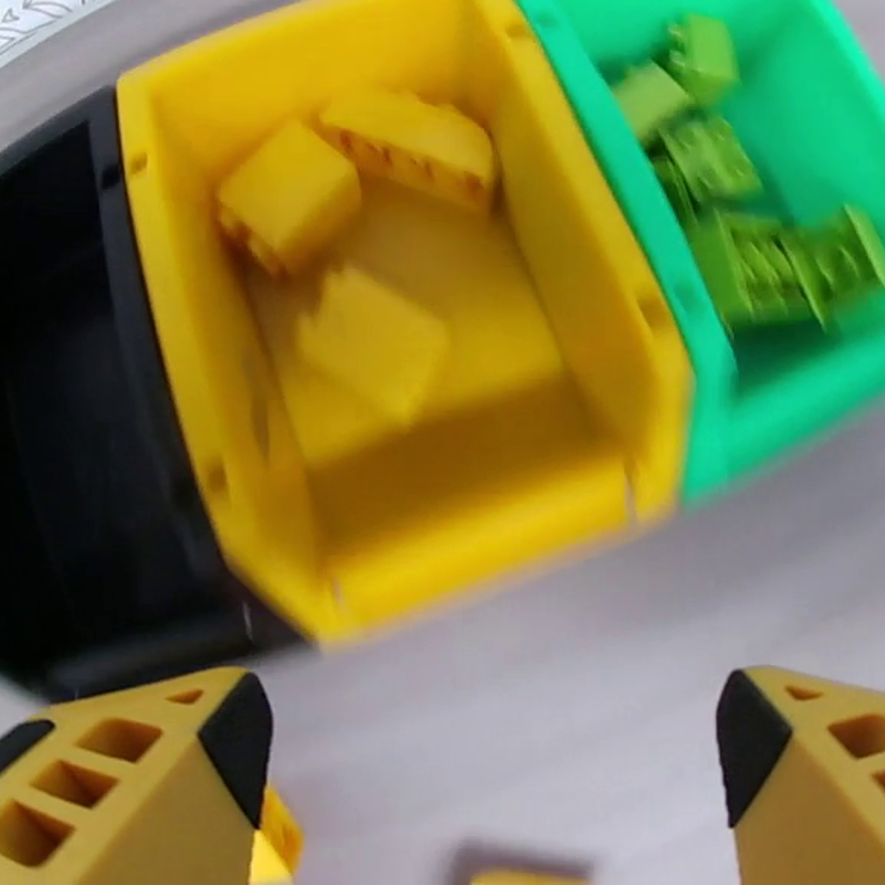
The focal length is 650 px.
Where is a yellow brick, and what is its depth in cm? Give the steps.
Location: (366, 336)
Edges: (317, 305), (433, 380)
Size in pixels = sqrt((433 - 317)**2 + (380 - 305)**2) = 138 px
True size ~ 4.3 cm
Depth = focal length * true size / size in pixels = 650 * 4.3 / 138 = 20.3 cm
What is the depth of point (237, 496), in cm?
14.1
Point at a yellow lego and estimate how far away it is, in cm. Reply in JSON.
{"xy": [290, 200], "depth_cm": 19.4}
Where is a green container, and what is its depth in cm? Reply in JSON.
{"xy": [827, 142], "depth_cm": 19.0}
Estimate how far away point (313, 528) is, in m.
0.193
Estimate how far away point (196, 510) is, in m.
0.140
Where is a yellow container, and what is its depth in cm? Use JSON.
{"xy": [353, 516], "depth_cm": 21.2}
